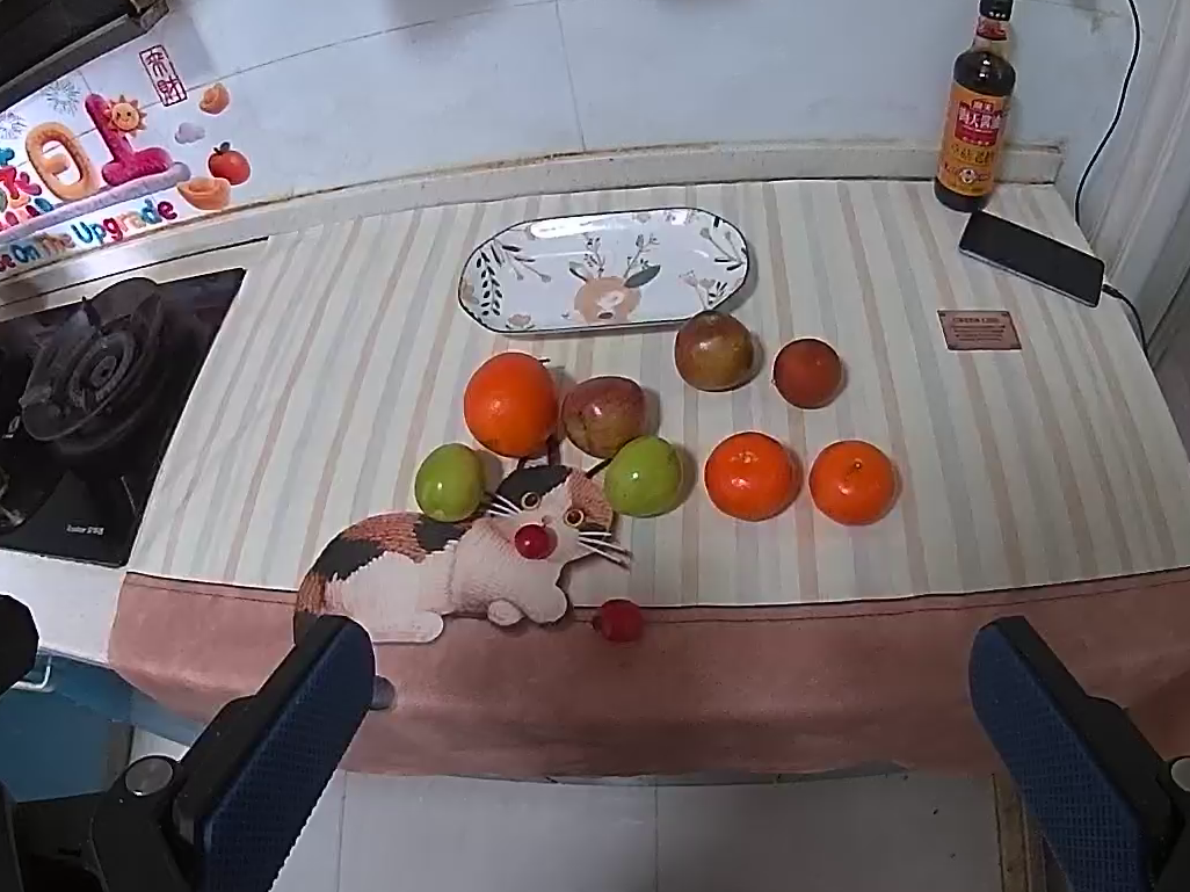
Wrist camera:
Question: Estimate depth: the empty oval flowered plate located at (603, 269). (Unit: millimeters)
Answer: 692 millimeters

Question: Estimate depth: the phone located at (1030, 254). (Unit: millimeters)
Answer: 666 millimeters

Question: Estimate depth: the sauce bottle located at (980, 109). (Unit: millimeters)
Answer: 610 millimeters

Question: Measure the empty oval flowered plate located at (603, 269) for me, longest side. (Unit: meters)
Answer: 0.286 meters

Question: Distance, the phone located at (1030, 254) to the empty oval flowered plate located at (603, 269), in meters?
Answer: 0.439 meters

